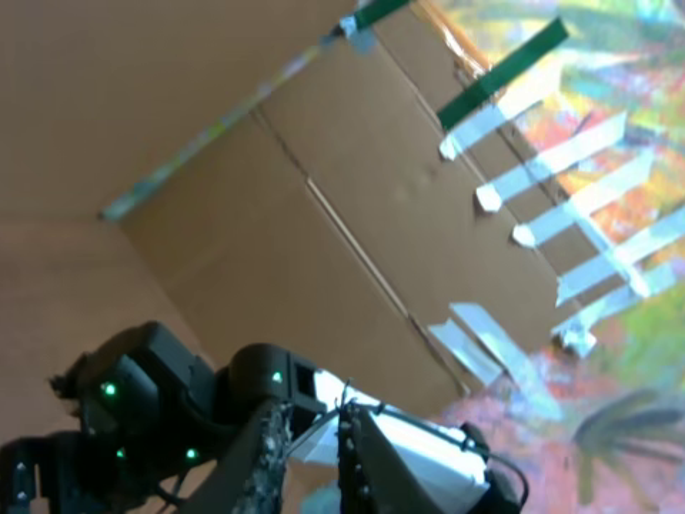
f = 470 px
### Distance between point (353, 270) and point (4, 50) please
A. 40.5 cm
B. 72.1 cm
B. 72.1 cm

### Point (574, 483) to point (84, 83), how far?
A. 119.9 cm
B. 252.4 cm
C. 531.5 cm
A. 119.9 cm

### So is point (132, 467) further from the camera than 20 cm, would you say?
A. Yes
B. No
A. Yes

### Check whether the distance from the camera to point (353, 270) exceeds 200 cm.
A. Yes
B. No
B. No

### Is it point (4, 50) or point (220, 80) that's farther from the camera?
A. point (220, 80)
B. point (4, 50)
A. point (220, 80)

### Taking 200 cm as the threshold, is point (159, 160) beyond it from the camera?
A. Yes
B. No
B. No

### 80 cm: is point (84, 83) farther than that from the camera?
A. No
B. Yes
A. No

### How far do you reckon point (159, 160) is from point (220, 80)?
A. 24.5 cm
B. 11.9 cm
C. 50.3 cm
A. 24.5 cm

